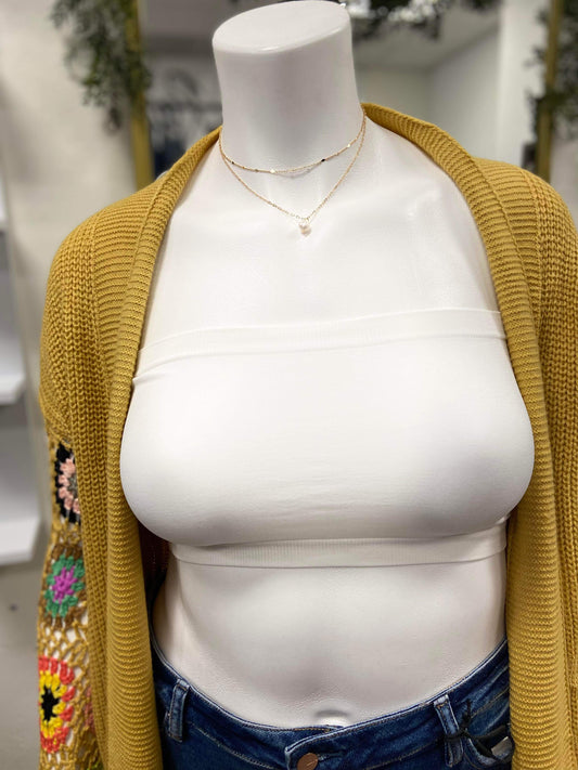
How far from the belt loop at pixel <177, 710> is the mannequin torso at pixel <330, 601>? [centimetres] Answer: Roughly 17.9 centimetres.
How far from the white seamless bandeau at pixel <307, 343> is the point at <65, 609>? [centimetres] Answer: Roughly 36.7 centimetres.
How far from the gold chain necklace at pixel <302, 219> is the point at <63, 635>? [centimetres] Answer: Roughly 45.4 centimetres.
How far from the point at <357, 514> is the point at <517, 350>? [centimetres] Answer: Roughly 19.0 centimetres.
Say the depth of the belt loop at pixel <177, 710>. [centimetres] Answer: Roughly 73.4 centimetres.
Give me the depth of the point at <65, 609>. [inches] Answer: Roughly 32.2 inches.
